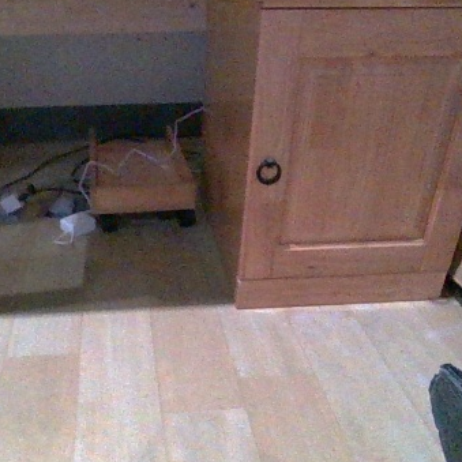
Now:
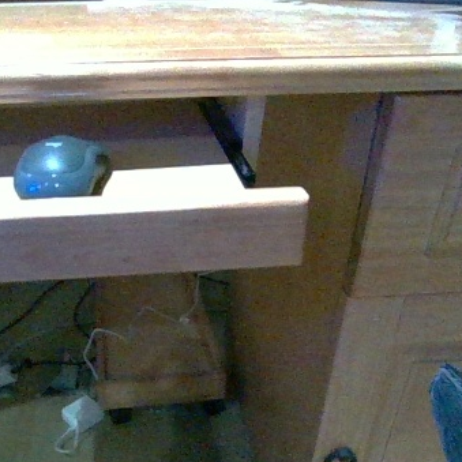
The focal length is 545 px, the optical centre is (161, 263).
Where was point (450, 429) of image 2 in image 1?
on the gripper
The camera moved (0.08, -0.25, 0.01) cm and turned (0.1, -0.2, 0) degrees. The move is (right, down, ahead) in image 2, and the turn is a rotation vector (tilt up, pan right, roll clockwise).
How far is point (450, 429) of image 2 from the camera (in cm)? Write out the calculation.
In image 1: it moves with the camera, so can't triangulate
Estimated depth ~ 9.6 cm
